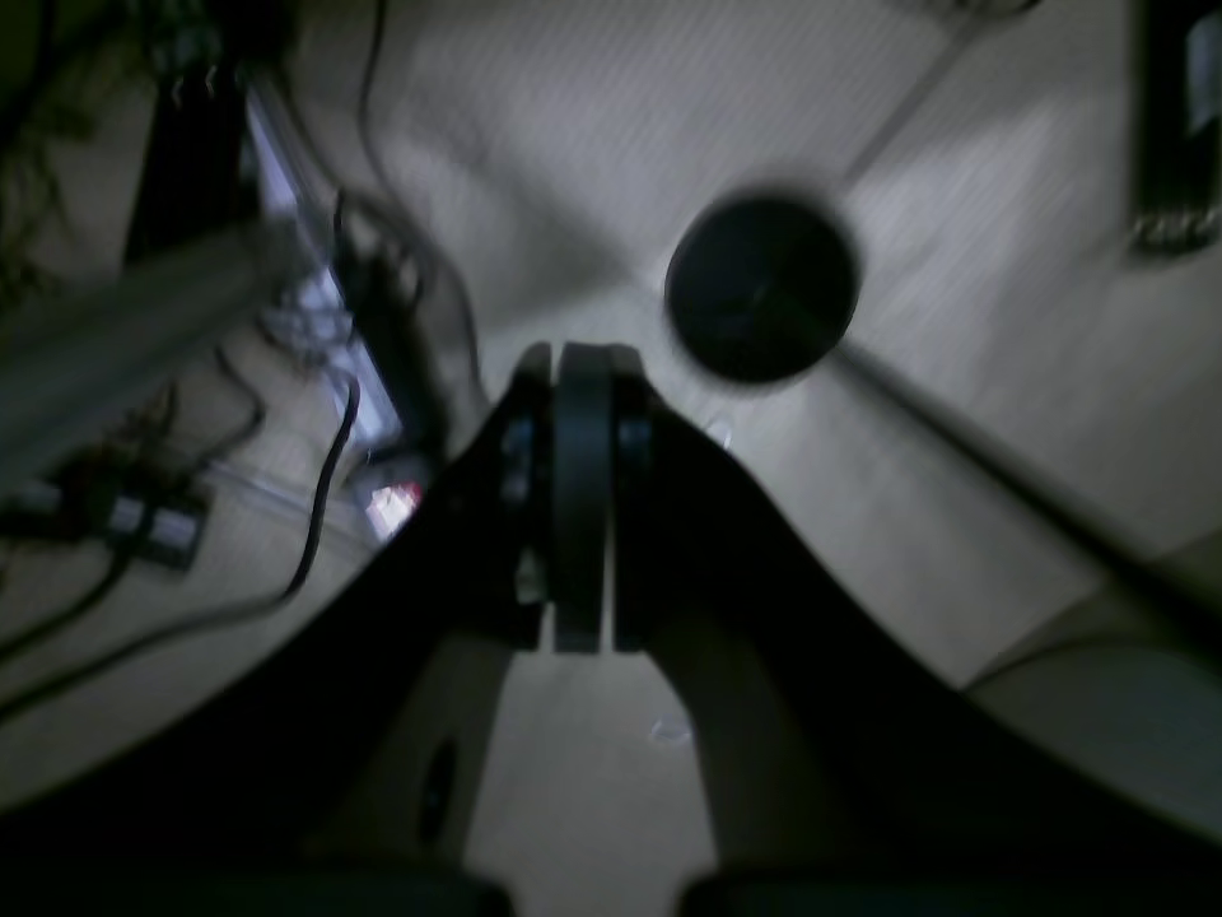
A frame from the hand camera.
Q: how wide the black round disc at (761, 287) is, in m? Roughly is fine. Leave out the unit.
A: 0.22
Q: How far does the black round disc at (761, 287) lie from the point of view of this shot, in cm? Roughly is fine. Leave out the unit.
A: 77
